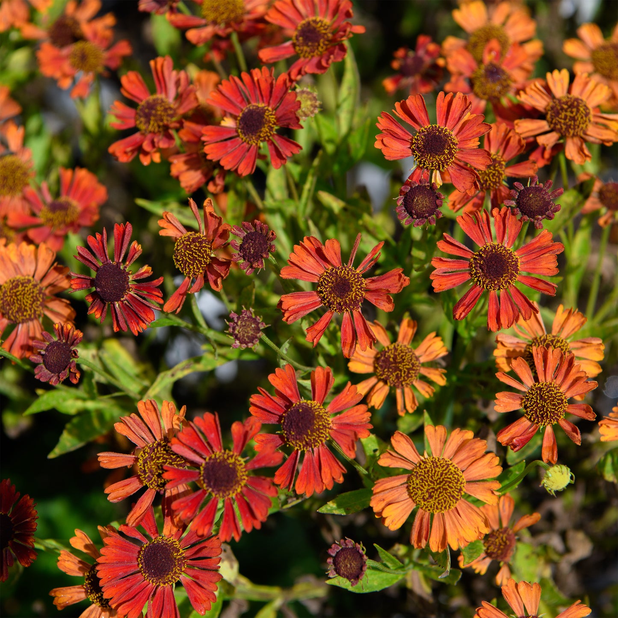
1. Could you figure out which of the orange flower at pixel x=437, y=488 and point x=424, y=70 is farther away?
point x=424, y=70
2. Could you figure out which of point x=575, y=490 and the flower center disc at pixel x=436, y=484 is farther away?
point x=575, y=490
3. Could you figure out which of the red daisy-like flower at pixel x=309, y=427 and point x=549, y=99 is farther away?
point x=549, y=99
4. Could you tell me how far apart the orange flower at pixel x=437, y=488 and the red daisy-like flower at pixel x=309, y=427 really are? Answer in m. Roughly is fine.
around 0.05 meters
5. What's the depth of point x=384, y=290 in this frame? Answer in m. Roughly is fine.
around 0.33 meters
